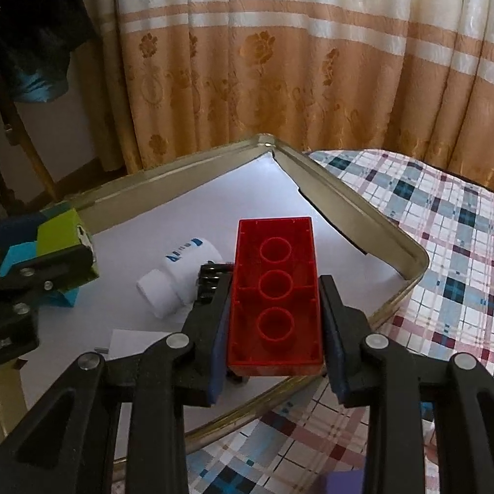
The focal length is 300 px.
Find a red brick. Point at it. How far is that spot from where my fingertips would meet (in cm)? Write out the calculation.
Where the fingertips would meet: at (276, 288), depth ≈ 12.9 cm
Red brick: at (273, 300), depth ≈ 10.0 cm
Ahead = object depth - fingertip depth = 10.0 - 12.9 = -2.9 cm
Right of the fingertips ≈ -0.1 cm
Down from the fingertips ≈ -0.4 cm
Total distance = sqrt(ahead^2 + right^2 + down^2) = sqrt((-2.9)^2 + (-0.1)^2 + (-0.4)^2) = 2.9 cm
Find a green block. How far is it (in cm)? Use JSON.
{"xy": [63, 234], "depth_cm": 14.6}
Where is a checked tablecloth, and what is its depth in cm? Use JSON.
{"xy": [491, 260], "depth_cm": 24.1}
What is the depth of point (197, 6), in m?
0.59
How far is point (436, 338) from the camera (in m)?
0.19
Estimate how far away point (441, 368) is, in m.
0.06
